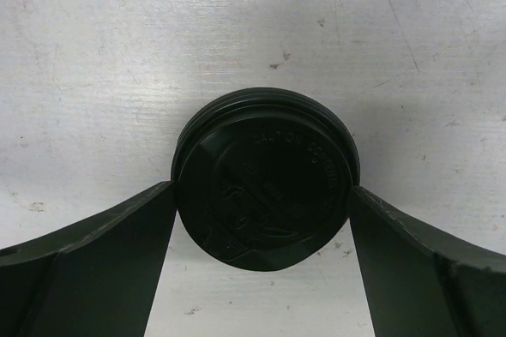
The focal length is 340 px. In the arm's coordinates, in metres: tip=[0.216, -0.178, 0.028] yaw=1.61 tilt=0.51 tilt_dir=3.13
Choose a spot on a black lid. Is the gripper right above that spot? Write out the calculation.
Black lid: pixel (266, 170)
Spot straight below the gripper: (261, 191)
Error right in the picture ≈ 0.002 m
Error up in the picture ≈ 0.011 m
Picture right, in the arm's axes = (cos(yaw), sin(yaw)) = (cos(1.61), sin(1.61)) = (-0.039, 0.999)
Picture up, in the arm's axes = (-sin(yaw), cos(yaw)) = (-0.999, -0.039)
Move = error right × picture right + error up × picture up = 0.002 × (-0.039, 0.999) + 0.011 × (-0.999, -0.039) = (-0.011, 0.002) m
Goal = tip + move = (0.216, -0.178) + (-0.011, 0.002) = (0.205, -0.176) m
Distance to move = √((-0.011)² + 0.002²) = 0.011 m
Lined up (within 0.02 m)? 0.011 < 0.02, so yes
